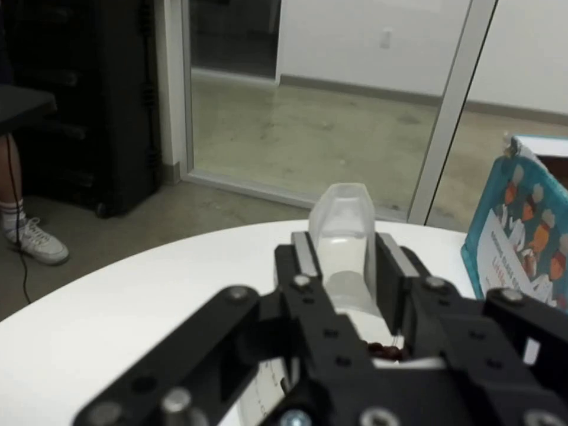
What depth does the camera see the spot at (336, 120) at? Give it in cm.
224.6 cm.
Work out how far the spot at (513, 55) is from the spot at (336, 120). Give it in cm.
113.1 cm.
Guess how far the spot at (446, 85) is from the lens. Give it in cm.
161.6 cm.
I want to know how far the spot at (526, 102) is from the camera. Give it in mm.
2630 mm.
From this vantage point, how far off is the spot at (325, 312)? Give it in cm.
10.8 cm.
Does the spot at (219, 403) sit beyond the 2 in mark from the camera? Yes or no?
Yes.
